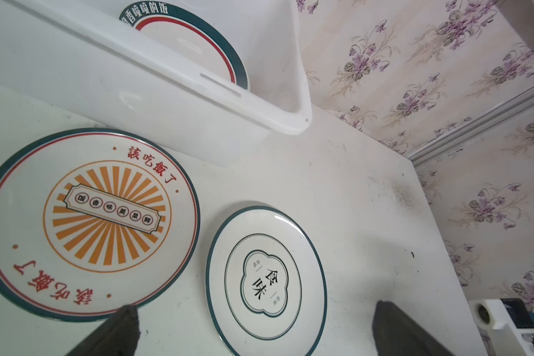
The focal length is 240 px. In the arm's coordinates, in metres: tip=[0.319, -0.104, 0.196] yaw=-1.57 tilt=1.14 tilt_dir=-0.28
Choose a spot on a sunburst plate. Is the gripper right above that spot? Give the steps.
Sunburst plate: pixel (85, 227)
Spot straight below the gripper: (152, 341)
Gap right in the picture: about -0.081 m
Gap up in the picture: about 0.083 m
Picture right, in the arm's axes = (cos(yaw), sin(yaw)) = (cos(-1.57), sin(-1.57)) = (0.001, -1.000)
Picture up, in the arm's axes = (-sin(yaw), cos(yaw)) = (1.000, 0.001)
Move = gap right * picture right + gap up * picture up = -0.081 * (0.001, -1.000) + 0.083 * (1.000, 0.001) = (0.083, 0.081) m
New position = tip + move = (0.319, -0.104) + (0.083, 0.081) = (0.402, -0.023) m
Length of the move = sqrt(0.083^2 + 0.081^2) = 0.116 m
Lined up (within 0.02 m)? 0.116 >= 0.02, so no
